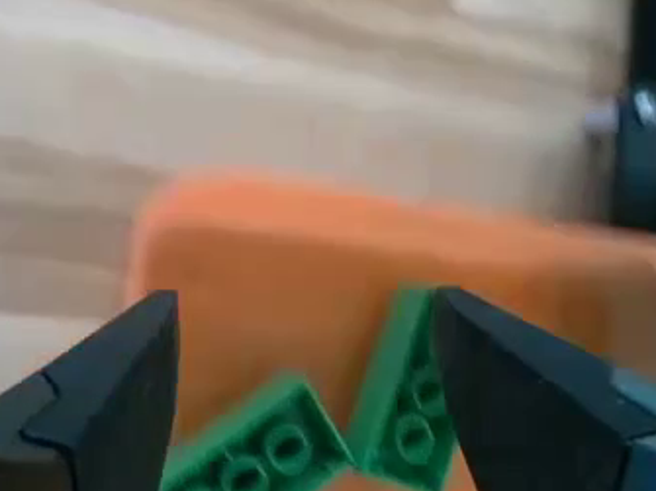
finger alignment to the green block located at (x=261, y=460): left 0.8 cm, down 8.2 cm
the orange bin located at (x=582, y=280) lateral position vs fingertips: right 11.7 cm
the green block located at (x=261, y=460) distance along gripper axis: 5.5 cm
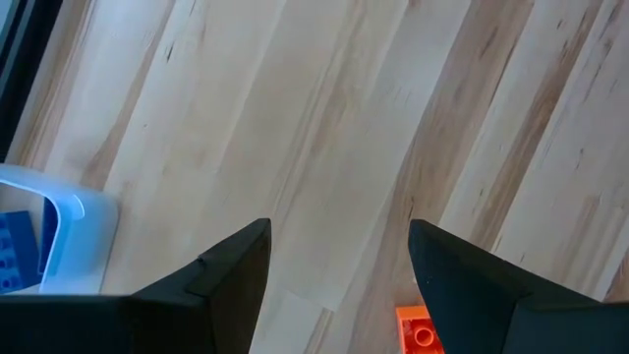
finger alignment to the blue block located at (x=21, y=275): left 25.6 cm, down 10.9 cm
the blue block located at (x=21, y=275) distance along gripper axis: 12.2 cm
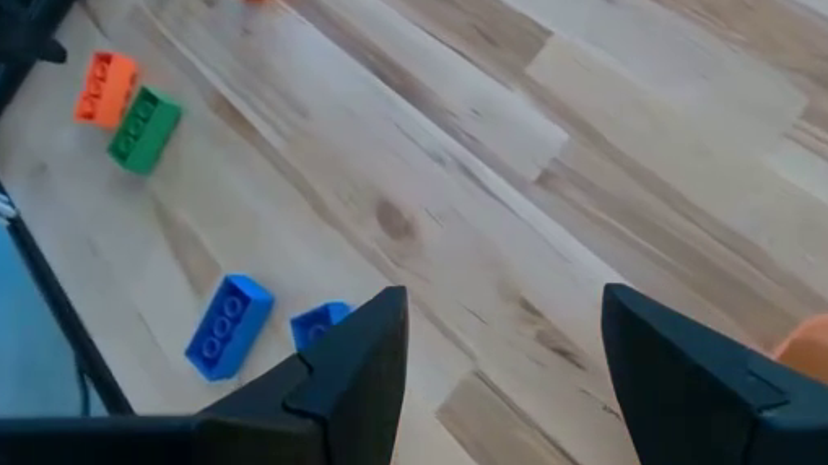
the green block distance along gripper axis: 32.3 cm
